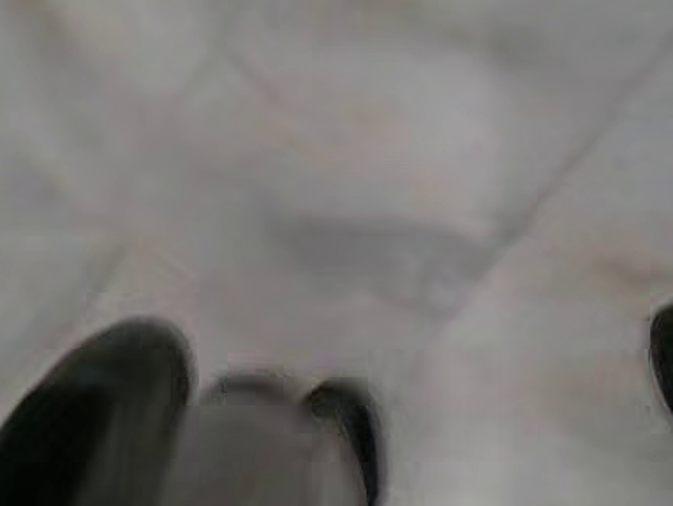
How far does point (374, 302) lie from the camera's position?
62.6 cm

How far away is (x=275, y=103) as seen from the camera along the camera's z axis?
25.64 inches

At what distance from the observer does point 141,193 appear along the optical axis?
65.4 centimetres

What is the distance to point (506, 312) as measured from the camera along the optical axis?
2.023ft

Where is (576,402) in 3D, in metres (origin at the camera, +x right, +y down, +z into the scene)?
(0.205, 0.128, 0.603)

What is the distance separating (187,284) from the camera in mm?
641

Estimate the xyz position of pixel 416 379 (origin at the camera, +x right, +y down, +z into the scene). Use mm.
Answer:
(69, 111, 615)

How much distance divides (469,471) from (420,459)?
0.142 ft

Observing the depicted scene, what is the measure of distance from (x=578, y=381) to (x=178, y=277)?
363 millimetres

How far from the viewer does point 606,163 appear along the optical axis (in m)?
0.62

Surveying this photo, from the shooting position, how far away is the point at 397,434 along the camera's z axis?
2.005 ft

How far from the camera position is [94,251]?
0.65 meters

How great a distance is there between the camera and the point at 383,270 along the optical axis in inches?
24.74

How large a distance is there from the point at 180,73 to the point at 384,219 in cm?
23.2

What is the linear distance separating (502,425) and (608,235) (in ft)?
0.61

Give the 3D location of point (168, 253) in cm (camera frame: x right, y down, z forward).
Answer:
(-15.4, 0.0, 64.6)

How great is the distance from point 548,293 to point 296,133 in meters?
0.26

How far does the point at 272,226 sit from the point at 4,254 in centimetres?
25.9
